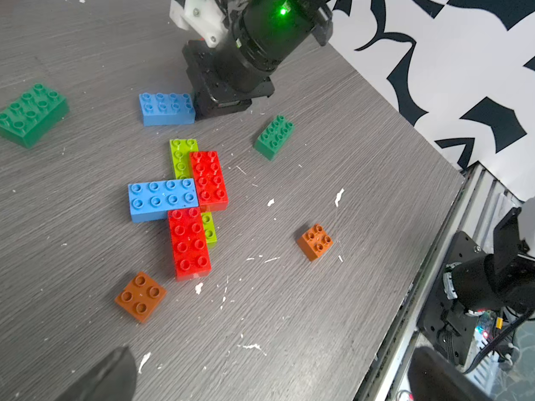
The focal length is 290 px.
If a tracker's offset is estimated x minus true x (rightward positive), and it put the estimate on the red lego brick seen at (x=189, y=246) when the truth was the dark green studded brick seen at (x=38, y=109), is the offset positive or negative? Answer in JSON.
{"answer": "positive"}

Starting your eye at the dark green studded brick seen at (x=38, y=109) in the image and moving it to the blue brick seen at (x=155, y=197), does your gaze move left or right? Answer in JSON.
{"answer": "right"}

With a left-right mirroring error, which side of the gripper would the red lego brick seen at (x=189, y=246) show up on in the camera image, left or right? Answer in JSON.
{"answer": "right"}

